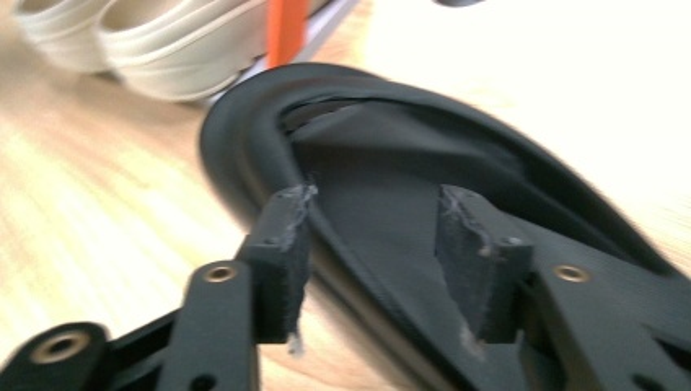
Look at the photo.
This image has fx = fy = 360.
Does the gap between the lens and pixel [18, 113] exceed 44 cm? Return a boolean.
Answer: False
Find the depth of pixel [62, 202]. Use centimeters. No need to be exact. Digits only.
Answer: 23
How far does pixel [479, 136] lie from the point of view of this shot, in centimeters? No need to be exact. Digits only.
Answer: 19
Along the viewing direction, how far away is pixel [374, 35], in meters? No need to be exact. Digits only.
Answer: 0.26
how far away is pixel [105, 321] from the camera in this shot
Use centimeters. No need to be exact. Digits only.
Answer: 18
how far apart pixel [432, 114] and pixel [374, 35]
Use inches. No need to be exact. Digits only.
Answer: 4
